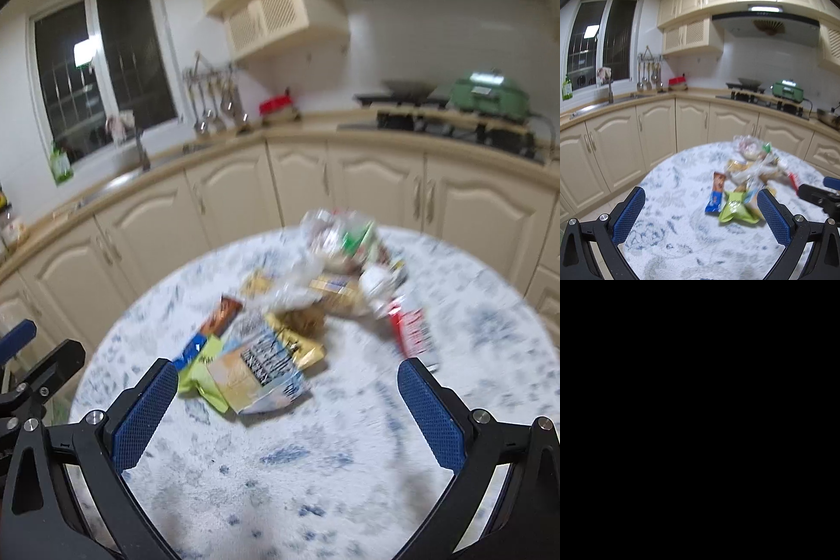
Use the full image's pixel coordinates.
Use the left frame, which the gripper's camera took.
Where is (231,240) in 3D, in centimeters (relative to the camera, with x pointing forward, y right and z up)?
(133.0, -24.7, 20.1)

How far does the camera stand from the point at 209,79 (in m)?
1.39

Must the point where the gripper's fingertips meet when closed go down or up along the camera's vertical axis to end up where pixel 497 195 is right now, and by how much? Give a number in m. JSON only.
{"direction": "up", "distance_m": 0.268}

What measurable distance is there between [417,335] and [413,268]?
0.13 metres

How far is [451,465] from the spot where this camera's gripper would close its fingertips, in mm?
91

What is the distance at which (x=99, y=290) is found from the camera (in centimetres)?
99.8

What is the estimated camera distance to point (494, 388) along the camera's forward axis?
0.539 ft

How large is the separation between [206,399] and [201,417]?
1.9 cm

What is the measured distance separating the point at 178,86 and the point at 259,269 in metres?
1.74

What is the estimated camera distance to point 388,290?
0.24 meters

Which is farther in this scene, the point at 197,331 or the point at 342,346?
the point at 197,331

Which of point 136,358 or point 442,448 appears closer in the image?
point 442,448

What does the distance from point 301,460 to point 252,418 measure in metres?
0.06

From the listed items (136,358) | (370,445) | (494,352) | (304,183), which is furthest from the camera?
(304,183)

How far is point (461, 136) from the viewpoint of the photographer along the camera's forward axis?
23.18 inches

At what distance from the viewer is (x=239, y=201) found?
1.26 m

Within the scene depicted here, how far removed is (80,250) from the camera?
2.890ft

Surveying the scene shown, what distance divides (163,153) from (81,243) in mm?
870

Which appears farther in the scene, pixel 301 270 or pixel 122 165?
pixel 122 165

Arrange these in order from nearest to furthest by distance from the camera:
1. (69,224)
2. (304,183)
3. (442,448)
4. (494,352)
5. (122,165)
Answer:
(442,448) → (494,352) → (69,224) → (304,183) → (122,165)

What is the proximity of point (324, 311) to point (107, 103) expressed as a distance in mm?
1920

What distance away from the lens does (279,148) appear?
3.748 ft

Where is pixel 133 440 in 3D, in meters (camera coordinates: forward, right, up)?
(0.066, -0.049, -0.053)

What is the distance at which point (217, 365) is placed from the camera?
21.5cm

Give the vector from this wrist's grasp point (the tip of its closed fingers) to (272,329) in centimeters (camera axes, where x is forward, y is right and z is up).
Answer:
(10.1, -1.1, -0.5)

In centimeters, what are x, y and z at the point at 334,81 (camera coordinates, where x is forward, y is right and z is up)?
(126.3, 32.4, 121.5)

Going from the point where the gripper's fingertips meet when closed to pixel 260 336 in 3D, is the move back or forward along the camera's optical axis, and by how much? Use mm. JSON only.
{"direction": "forward", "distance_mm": 99}
